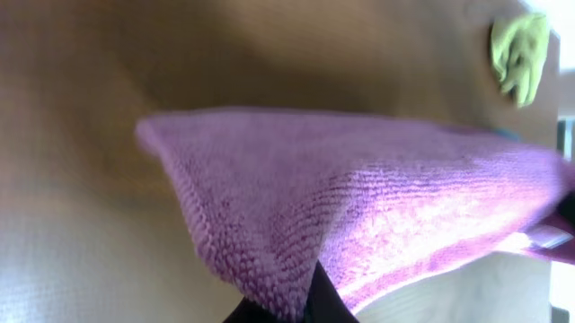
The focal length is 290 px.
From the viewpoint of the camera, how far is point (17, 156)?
15.1cm

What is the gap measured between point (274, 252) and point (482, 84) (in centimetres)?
54.4

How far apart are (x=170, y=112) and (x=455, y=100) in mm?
406

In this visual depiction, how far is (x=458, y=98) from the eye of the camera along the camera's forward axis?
43.5cm

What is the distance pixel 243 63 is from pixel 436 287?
403 millimetres

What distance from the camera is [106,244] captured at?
176 mm

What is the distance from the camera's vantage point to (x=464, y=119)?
1.475 ft

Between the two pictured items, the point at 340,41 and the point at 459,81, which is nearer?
the point at 340,41

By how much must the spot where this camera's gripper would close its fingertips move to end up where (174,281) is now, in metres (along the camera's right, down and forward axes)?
(-0.078, 0.049, 0.106)

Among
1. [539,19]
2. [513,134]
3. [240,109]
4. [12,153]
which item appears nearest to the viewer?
[12,153]

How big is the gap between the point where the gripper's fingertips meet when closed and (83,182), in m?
0.14

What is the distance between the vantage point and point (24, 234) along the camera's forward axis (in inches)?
6.06

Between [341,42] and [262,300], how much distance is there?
27.6 cm

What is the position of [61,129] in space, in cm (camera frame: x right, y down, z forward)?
(-12.8, -1.8, 16.2)

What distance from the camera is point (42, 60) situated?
156 mm

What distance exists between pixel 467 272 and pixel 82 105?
55.7 cm

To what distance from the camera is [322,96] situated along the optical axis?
275 millimetres

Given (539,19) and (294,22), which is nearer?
(294,22)

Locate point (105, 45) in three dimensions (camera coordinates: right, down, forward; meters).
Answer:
(-0.110, -0.070, 0.173)

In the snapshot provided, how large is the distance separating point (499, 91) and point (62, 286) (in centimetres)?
66.5

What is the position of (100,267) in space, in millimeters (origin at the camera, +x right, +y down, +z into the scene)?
(-114, 64, 175)

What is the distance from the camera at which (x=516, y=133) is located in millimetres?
590

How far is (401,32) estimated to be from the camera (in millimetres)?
344

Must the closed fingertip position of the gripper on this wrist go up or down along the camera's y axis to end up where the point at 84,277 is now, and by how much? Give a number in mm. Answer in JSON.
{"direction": "down", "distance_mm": 34}

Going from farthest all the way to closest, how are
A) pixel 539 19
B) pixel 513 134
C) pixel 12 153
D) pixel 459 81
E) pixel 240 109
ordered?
1. pixel 513 134
2. pixel 539 19
3. pixel 459 81
4. pixel 240 109
5. pixel 12 153

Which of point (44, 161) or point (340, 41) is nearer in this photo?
point (44, 161)

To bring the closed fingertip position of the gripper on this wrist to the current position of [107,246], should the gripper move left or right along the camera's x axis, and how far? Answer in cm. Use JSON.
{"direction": "left", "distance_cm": 11.0}
